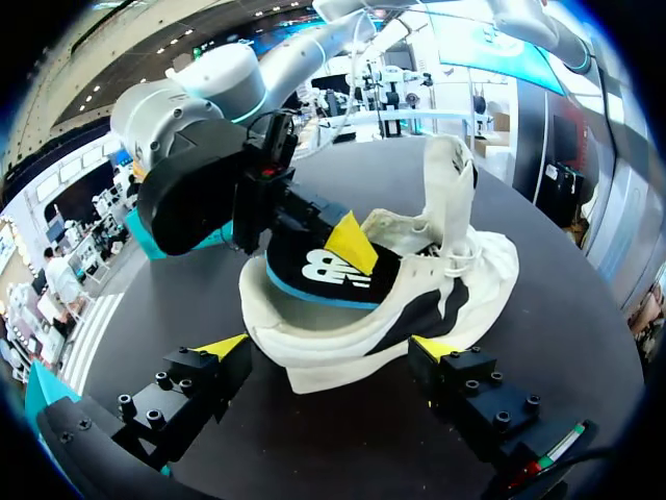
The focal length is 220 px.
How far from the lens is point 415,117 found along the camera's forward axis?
6.167 feet

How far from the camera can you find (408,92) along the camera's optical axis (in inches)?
145.94

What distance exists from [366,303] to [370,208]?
11.65 inches

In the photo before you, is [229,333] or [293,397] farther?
[229,333]

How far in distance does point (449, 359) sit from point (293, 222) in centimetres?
12.7

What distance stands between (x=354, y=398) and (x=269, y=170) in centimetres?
19.4

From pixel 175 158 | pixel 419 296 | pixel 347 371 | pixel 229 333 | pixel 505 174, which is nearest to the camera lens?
pixel 175 158

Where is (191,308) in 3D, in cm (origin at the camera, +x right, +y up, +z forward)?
(-21.3, -8.2, 28.3)

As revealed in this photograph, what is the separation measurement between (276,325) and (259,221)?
77 mm

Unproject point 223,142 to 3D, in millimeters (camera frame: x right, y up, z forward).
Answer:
(-75, 79, 126)

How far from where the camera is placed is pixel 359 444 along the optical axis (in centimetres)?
12.9

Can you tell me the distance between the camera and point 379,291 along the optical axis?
0.472 feet

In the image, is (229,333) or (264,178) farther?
(229,333)

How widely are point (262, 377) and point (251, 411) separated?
0.040 meters

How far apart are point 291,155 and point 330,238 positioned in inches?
2.61

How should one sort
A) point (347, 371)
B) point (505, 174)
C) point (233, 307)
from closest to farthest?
point (347, 371) < point (233, 307) < point (505, 174)

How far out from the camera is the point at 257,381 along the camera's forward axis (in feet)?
0.616

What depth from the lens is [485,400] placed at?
0.042 m

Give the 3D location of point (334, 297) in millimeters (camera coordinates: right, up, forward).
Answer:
(2, -25, 131)

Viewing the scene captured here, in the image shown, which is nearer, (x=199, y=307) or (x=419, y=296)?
(x=419, y=296)

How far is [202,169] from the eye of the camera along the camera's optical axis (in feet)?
0.349

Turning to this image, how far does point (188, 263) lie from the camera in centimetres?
38.4

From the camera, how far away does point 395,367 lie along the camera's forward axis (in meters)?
0.178
